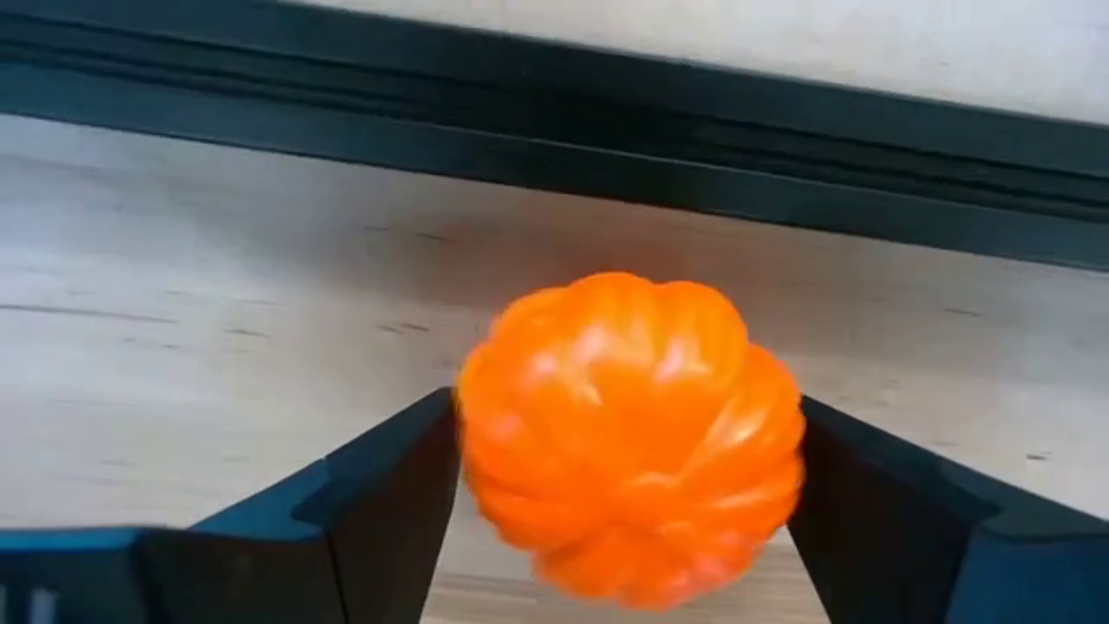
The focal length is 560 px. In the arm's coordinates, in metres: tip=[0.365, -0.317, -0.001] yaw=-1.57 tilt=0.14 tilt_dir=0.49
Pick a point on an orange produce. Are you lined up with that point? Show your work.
Orange produce: pixel (626, 432)
Where the gripper would land: (618, 411)
Error right in the image ≈ 0.000 m
Error up in the image ≈ 0.010 m (measured in the arm's xy plane; from this camera angle, the point appears below the landing spot)
Image right, in the arm's axes = (cos(yaw), sin(yaw)) = (cos(-1.57), sin(-1.57)) = (0.001, -1.000)
Image up, in the arm's axes = (-sin(yaw), cos(yaw)) = (1.000, 0.001)
Move = error right × image right + error up × image up = 0.000 × (0.001, -1.000) + 0.010 × (1.000, 0.001) = (0.010, 0.000) m
New position = tip + move = (0.365, -0.317) + (0.010, 0.000) = (0.375, -0.317) m
Length of the move = √(0.010² + 0.000²) = 0.010 m
Lined up (within 0.02 m)? 0.010 < 0.02, so yes
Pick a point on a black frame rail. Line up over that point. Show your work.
Black frame rail: pixel (572, 120)
Where the gripper would land: (618, 411)
Error right in the image ≈ -0.009 m
Error up in the image ≈ 0.053 m
Image right, in the arm's axes = (cos(yaw), sin(yaw)) = (cos(-1.57), sin(-1.57)) = (0.001, -1.000)
Image up, in the arm's axes = (-sin(yaw), cos(yaw)) = (1.000, 0.001)
Move = error right × image right + error up × image up = -0.009 × (0.001, -1.000) + 0.053 × (1.000, 0.001) = (0.053, 0.009) m
New position = tip + move = (0.365, -0.317) + (0.053, 0.009) = (0.418, -0.308) m
Length of the move = √(0.053² + 0.009²) = 0.054 m
Lined up to begin with (within 0.02 m)? 0.054 ≥ 0.02, so no
